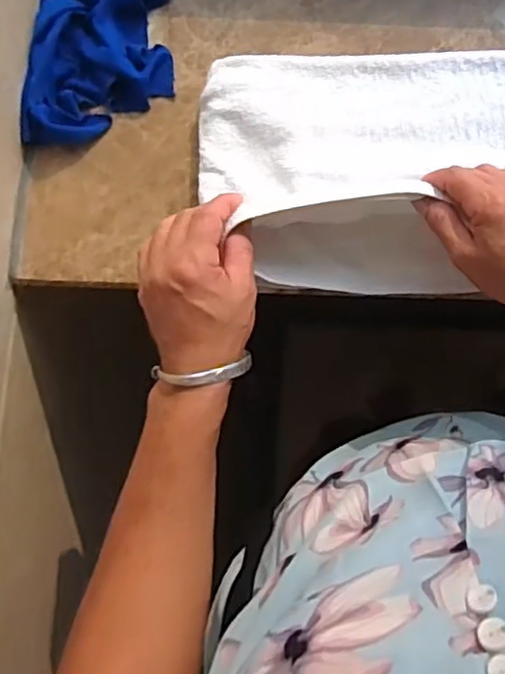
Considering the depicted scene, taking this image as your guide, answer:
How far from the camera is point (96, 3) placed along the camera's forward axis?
1.854 feet

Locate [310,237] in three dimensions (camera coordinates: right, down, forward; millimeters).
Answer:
(52, -90, 531)

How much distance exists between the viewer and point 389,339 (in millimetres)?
1517

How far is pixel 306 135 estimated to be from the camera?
0.514 metres

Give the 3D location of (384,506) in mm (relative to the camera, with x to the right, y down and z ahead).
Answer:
(86, 97, 403)

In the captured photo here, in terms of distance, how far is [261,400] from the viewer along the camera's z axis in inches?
65.23

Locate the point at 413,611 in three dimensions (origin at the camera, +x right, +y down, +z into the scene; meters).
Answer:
(0.072, 0.110, 0.286)

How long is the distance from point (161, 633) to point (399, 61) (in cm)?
45.2

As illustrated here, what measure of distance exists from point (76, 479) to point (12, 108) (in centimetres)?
45.2

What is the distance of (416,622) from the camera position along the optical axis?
0.282 metres

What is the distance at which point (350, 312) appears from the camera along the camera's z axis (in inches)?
60.94

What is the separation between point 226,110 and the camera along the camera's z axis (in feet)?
1.743

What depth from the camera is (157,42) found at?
57.4 cm

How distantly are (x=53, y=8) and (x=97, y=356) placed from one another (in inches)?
16.72

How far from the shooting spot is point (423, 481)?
0.392m

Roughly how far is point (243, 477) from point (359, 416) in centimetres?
31.5

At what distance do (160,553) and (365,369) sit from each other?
1.157 meters

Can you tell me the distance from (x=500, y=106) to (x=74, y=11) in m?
0.414
